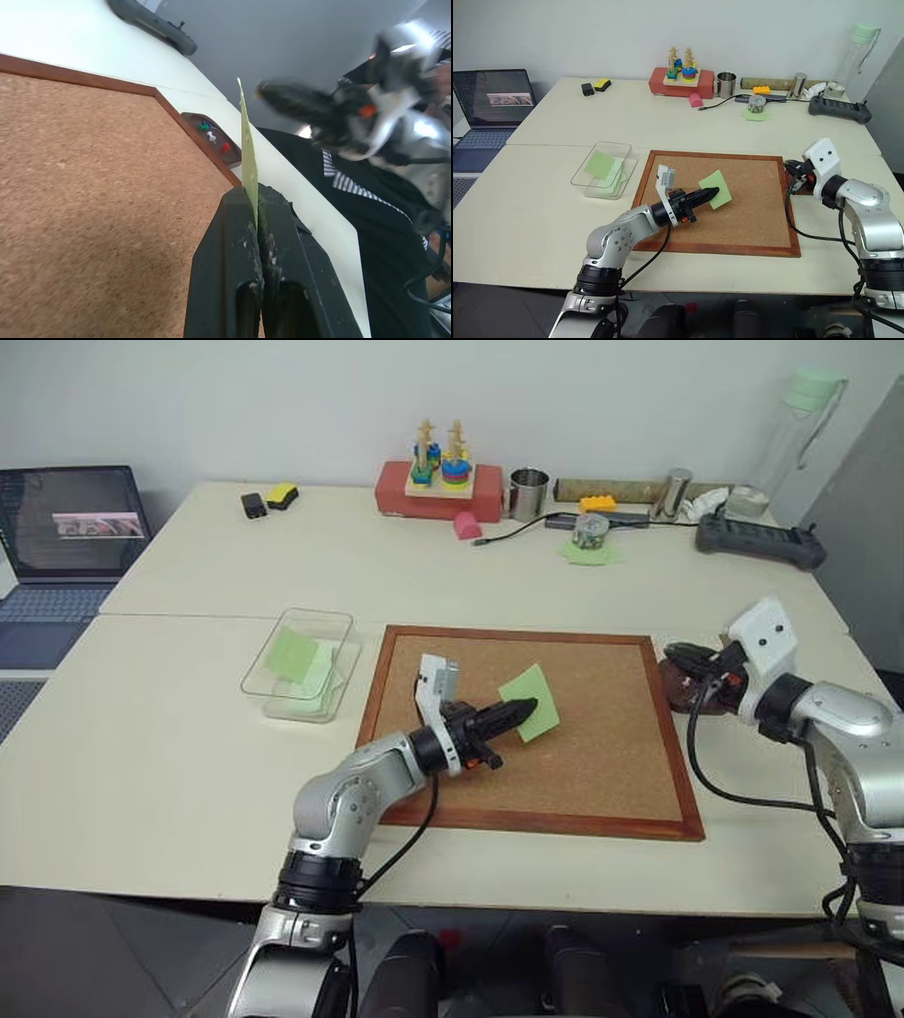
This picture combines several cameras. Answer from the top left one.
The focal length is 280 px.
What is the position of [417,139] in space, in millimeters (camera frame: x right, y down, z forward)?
(180, -31, 254)

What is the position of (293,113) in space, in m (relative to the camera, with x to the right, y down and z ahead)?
(0.060, -0.052, 0.241)

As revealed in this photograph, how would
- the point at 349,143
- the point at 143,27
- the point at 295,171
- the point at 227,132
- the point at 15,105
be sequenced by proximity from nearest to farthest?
the point at 15,105, the point at 349,143, the point at 227,132, the point at 143,27, the point at 295,171

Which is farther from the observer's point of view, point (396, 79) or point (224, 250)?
point (396, 79)

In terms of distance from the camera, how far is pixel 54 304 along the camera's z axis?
0.103 meters

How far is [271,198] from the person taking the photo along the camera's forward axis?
0.079 m

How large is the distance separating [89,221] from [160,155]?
10.0 cm

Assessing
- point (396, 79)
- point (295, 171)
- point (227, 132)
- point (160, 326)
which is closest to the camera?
point (160, 326)

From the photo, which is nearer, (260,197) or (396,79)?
(260,197)

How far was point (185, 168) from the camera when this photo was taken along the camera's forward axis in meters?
0.246

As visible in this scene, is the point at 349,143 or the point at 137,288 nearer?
the point at 137,288

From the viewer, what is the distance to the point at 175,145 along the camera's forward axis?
10.43 inches

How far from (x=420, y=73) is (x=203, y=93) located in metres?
0.378

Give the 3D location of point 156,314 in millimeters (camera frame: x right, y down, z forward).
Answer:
(-32, 67, 128)

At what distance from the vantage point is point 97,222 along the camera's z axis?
14.2 centimetres

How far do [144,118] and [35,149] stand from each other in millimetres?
123

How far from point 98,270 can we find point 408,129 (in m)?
0.273

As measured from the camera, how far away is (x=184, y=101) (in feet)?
1.366

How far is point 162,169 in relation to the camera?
8.57 inches

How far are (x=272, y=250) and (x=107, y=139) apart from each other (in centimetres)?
17.1

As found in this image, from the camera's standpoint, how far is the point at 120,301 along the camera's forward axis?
0.121 m

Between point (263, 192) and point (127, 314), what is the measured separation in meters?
0.086

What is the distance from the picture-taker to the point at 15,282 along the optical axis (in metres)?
0.100
